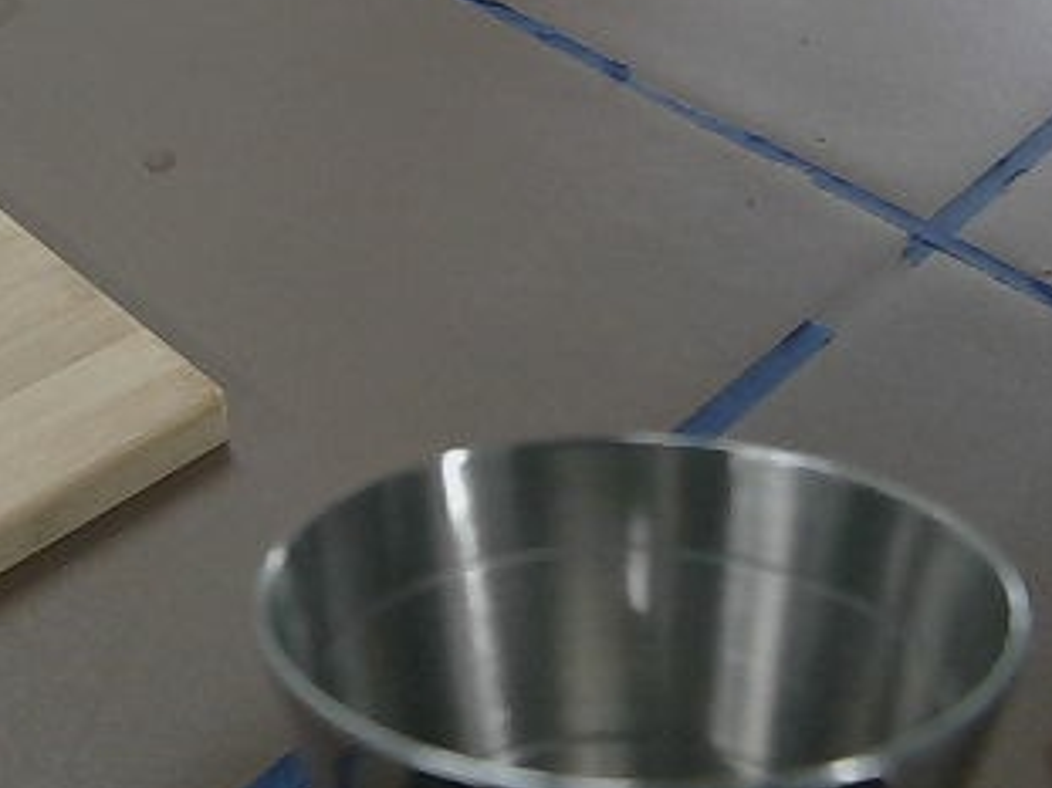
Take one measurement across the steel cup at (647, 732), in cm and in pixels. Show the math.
Actual span ~ 6.1 cm
Edges: (299, 732), (986, 732)
Apparent span = 986 - 299 = 687 px
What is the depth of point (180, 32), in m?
0.591
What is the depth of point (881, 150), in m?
0.576
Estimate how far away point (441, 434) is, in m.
0.433
